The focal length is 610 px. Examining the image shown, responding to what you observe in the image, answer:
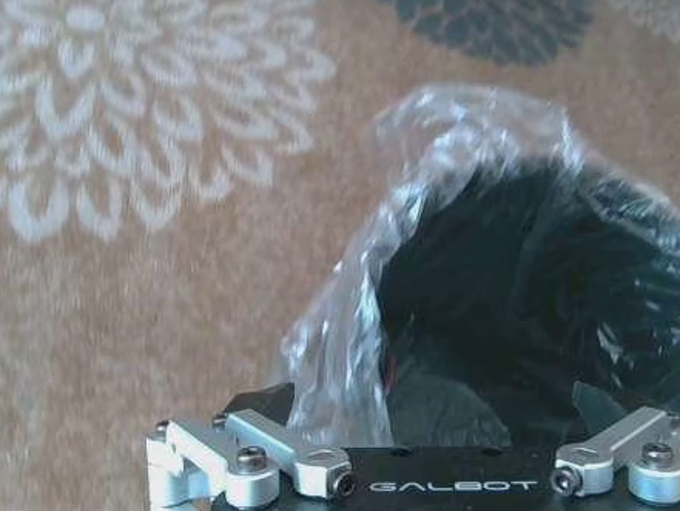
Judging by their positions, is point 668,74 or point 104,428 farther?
point 668,74

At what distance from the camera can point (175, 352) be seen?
0.46 metres

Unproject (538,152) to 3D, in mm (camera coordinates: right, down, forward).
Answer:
(94, -49, 279)

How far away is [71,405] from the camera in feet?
1.39

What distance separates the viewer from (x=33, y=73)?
0.52m

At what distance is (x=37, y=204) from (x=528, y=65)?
53.2cm

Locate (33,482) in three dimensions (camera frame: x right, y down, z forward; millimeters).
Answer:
(-191, 143, 400)

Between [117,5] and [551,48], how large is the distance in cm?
48.5

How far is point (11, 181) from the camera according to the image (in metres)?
0.48

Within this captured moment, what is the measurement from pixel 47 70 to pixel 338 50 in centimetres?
26.7

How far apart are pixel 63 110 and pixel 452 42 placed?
0.41m

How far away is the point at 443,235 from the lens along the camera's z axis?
0.971 feet

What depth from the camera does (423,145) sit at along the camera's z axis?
0.27 metres

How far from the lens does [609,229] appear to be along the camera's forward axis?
30.3cm

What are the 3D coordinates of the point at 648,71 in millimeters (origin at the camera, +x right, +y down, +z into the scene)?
(405, -242, 757)

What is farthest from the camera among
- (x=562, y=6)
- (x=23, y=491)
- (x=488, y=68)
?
(x=562, y=6)

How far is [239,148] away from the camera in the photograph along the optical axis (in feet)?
1.79

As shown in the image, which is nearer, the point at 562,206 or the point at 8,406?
the point at 562,206

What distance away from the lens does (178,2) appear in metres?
0.60

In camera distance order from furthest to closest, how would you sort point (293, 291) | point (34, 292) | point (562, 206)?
point (293, 291) > point (34, 292) > point (562, 206)

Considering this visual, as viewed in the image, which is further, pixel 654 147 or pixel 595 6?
pixel 595 6

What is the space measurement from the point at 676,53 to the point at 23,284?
0.82 metres

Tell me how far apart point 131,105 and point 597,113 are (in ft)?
1.67
